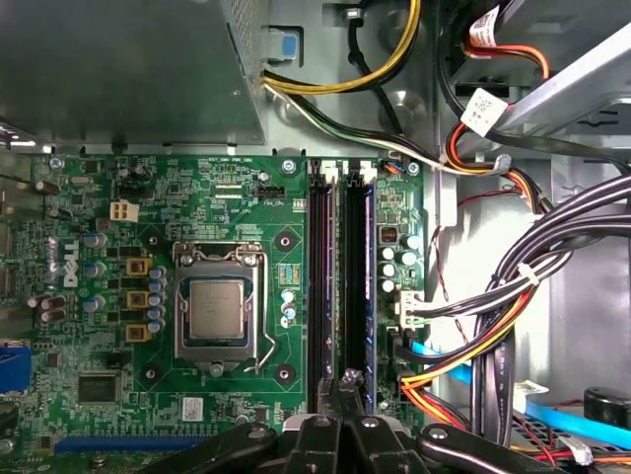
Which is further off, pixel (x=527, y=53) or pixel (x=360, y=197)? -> pixel (x=360, y=197)
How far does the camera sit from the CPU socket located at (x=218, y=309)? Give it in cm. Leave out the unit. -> 21.6
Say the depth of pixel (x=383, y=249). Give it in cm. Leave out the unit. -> 21.9
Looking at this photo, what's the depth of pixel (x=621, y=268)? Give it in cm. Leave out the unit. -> 24.9
